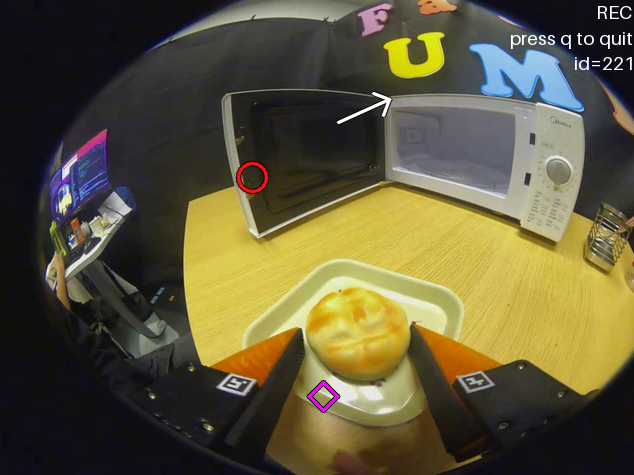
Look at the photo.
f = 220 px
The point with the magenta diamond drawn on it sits 0.117 meters from the camera.
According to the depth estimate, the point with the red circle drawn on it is 0.283 meters from the camera.
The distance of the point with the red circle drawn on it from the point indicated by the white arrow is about 0.329 meters.
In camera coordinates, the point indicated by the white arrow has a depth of 0.338 meters.
